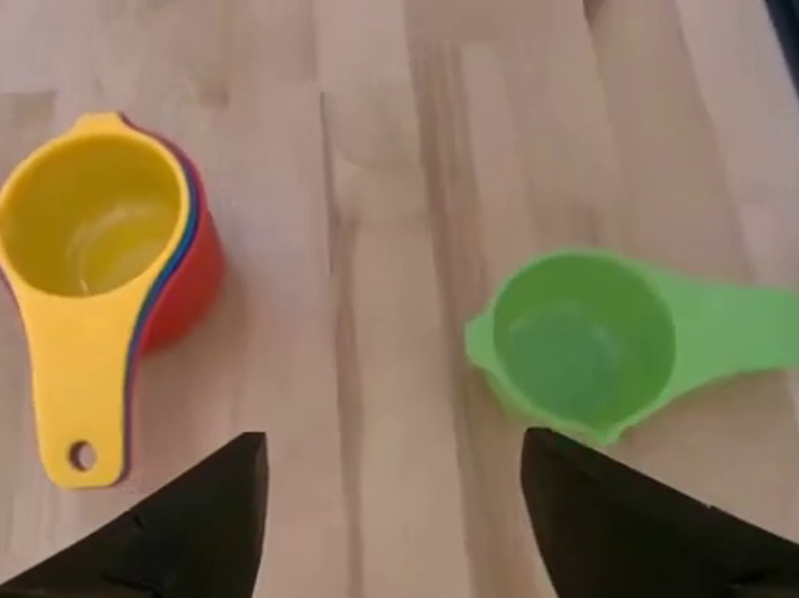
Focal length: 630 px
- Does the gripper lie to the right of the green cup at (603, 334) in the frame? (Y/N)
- N
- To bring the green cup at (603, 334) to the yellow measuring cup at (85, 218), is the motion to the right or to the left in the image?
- left
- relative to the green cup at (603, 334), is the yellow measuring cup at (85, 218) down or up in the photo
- up
